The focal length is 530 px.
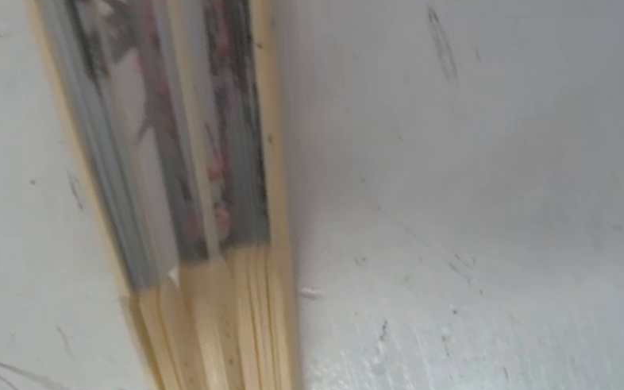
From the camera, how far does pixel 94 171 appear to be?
5.03 inches

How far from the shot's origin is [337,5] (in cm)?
13.3

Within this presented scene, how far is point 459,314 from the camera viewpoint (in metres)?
0.15

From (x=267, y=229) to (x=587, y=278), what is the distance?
0.07 meters

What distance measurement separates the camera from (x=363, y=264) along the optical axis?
14.3cm

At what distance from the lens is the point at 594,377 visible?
0.493 feet

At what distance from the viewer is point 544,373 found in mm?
150

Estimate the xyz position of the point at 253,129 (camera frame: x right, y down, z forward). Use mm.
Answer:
(-15, -15, 132)

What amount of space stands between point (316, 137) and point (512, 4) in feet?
0.17

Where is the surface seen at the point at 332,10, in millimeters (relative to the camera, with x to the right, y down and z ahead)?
(4, -42, 133)

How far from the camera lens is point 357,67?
0.14 m

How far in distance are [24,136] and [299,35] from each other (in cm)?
7.7

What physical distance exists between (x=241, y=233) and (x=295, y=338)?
0.097 ft

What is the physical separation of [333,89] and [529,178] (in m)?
0.05

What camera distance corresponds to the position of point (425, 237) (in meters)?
0.14

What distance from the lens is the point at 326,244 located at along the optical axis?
0.464ft

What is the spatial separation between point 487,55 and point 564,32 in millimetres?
17

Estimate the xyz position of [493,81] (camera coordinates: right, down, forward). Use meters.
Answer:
(0.041, -0.026, 0.139)
